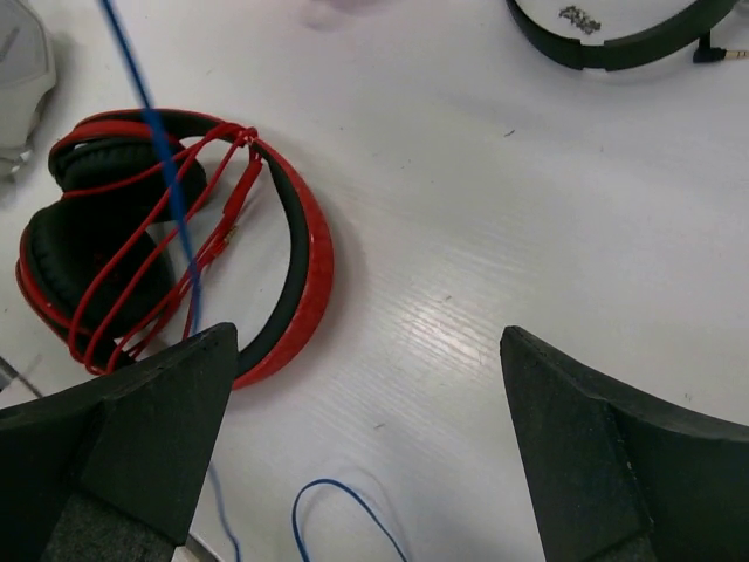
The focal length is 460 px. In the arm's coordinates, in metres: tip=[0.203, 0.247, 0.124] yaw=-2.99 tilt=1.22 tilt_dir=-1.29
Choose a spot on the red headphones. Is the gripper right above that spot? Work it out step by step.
Red headphones: pixel (91, 272)
Where the gripper would land: (439, 376)
Error right in the picture ≈ -0.179 m
Error up in the picture ≈ 0.055 m
Picture right, in the arm's axes = (cos(yaw), sin(yaw)) = (cos(-2.99), sin(-2.99)) = (-0.989, -0.151)
Picture up, in the arm's axes = (-sin(yaw), cos(yaw)) = (0.151, -0.989)
Move = error right × picture right + error up × picture up = -0.179 × (-0.989, -0.151) + 0.055 × (0.151, -0.989) = (0.185, -0.027) m
Goal = tip + move = (0.203, 0.247) + (0.185, -0.027) = (0.388, 0.220) m
Distance to move = √(0.185² + (-0.027)²) = 0.187 m
Lined up (within 0.02 m)? 0.187 ≥ 0.02, so no
